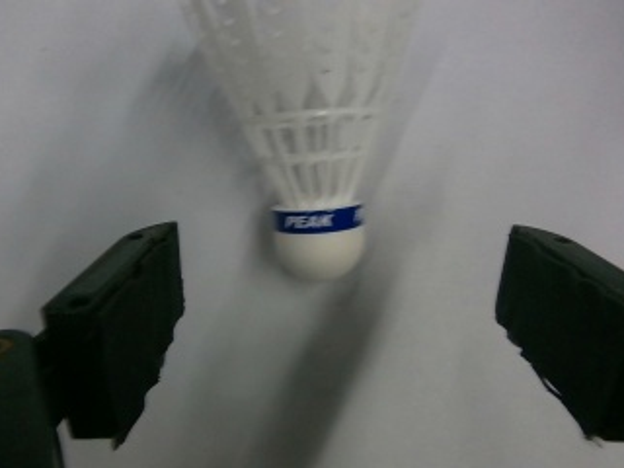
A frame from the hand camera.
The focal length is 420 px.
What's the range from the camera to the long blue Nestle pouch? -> I can't answer that: there isn't a long blue Nestle pouch in the photo.
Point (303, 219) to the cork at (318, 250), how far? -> Close to 10 mm.
